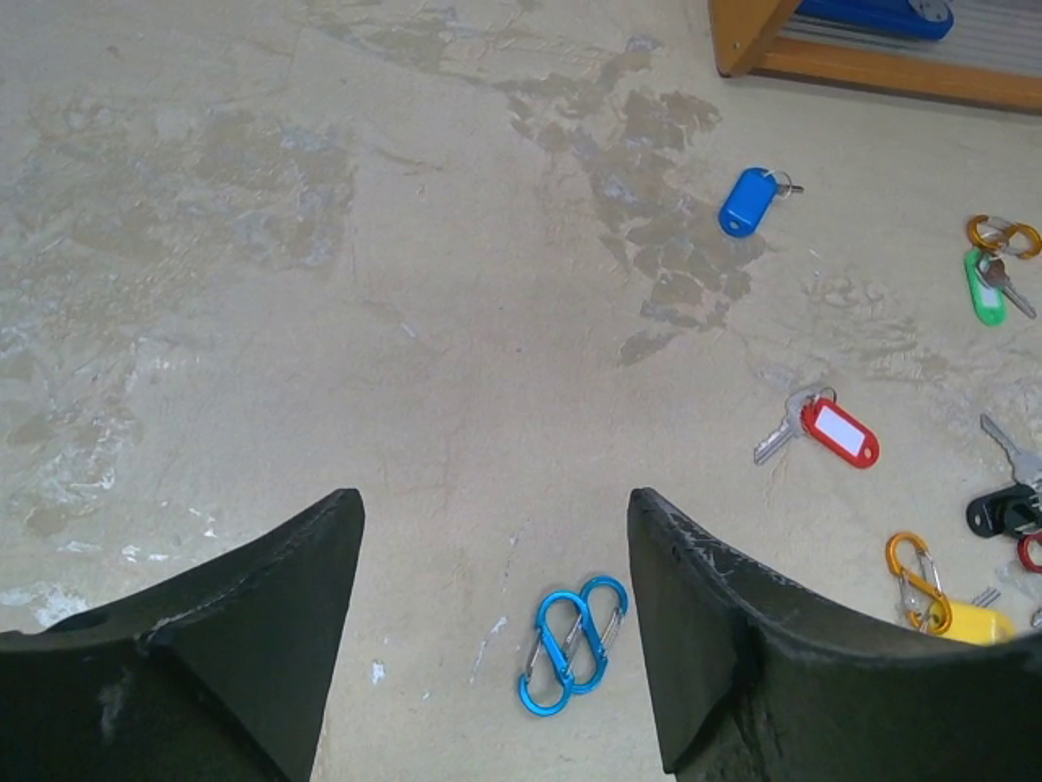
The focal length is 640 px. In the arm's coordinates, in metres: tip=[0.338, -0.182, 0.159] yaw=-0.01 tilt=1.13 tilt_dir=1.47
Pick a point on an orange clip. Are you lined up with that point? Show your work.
Orange clip: at (1005, 237)
Spot straight below the gripper: (443, 540)
Error right in the image ≈ 0.342 m
Error up in the image ≈ 0.188 m
Image right, in the arm's axes = (cos(yaw), sin(yaw)) = (cos(-0.01), sin(-0.01)) = (1.000, -0.010)
Image up, in the arm's axes = (-sin(yaw), cos(yaw)) = (0.010, 1.000)
Move = error right * image right + error up * image up = 0.342 * (1.000, -0.010) + 0.188 * (0.010, 1.000) = (0.344, 0.185) m
Goal = tip + move = (0.338, -0.182) + (0.344, 0.185) = (0.682, 0.003) m
Length of the move = sqrt(0.344^2 + 0.185^2) = 0.391 m
Lined up (within 0.02 m)? 0.391 >= 0.02, so no
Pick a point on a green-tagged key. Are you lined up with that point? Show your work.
Green-tagged key: at (977, 284)
Spot straight below the gripper: (443, 540)
Error right in the image ≈ 0.314 m
Error up in the image ≈ 0.154 m
Image right, in the arm's axes = (cos(yaw), sin(yaw)) = (cos(-0.01), sin(-0.01)) = (1.000, -0.010)
Image up, in the arm's axes = (-sin(yaw), cos(yaw)) = (0.010, 1.000)
Move = error right * image right + error up * image up = 0.314 * (1.000, -0.010) + 0.154 * (0.010, 1.000) = (0.316, 0.151) m
Goal = tip + move = (0.338, -0.182) + (0.316, 0.151) = (0.654, -0.031) m
Length of the move = sqrt(0.316^2 + 0.151^2) = 0.350 m
Lined up (within 0.02 m)? 0.350 >= 0.02, so no
